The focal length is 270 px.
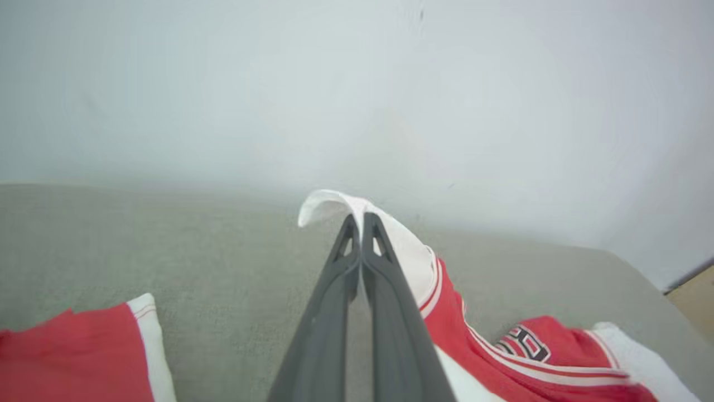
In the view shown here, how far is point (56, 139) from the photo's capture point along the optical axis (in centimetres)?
36.4

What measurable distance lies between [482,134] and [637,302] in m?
0.304

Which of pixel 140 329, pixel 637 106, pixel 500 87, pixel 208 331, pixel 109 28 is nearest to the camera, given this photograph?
pixel 140 329

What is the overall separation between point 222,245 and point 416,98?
326mm

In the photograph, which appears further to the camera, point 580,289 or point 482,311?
point 580,289

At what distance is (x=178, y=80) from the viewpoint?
0.346 m

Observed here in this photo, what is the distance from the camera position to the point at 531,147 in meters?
0.479

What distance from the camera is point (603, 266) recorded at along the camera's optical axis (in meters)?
0.353

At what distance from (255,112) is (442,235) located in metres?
0.303

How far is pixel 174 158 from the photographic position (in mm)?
408

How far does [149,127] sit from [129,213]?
0.192 meters

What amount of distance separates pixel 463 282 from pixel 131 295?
28.1 cm

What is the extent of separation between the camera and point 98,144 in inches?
14.89

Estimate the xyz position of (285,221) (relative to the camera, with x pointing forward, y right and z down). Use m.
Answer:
(0.280, -0.072, 0.029)

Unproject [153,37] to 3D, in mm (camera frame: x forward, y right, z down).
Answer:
(312, -241, -186)

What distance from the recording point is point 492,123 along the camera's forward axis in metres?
0.442

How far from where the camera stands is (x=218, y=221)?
0.260 meters

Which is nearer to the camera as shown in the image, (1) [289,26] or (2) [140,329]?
(2) [140,329]

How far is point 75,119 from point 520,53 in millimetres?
625

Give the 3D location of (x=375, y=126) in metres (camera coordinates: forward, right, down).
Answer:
(0.422, 0.029, -0.103)

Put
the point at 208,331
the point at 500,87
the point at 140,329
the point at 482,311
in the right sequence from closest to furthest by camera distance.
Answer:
the point at 140,329 → the point at 208,331 → the point at 482,311 → the point at 500,87

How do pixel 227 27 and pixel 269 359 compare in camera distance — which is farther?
pixel 227 27

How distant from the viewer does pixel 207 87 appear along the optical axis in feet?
1.172
